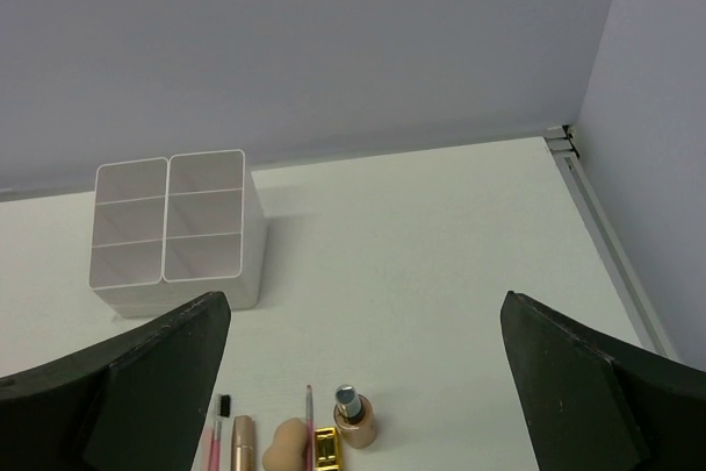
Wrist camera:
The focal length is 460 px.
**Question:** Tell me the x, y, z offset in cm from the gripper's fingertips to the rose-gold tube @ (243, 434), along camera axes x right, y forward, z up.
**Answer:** (-11.8, 30.6, -17.5)

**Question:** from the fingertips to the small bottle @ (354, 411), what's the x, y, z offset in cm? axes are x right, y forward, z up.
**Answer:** (-0.6, 24.6, -12.9)

